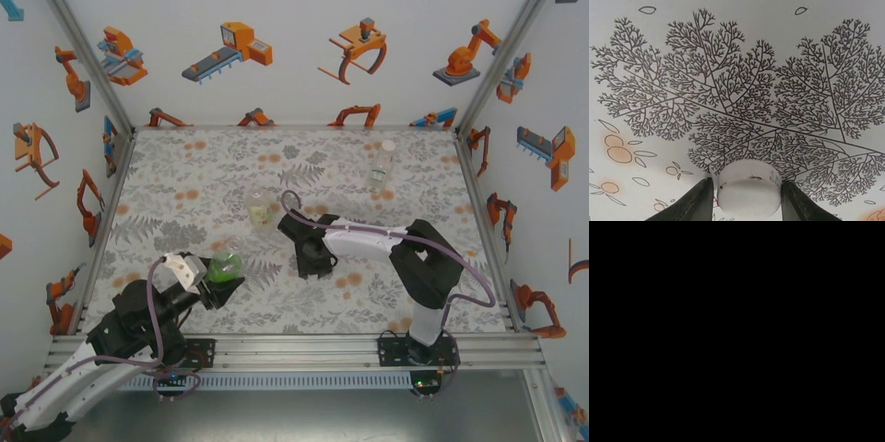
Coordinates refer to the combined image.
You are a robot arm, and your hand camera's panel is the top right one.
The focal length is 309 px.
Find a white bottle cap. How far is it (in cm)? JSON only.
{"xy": [746, 189], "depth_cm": 13.4}
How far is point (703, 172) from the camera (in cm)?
14.6
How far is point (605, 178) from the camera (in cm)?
15.0
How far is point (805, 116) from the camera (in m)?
0.125
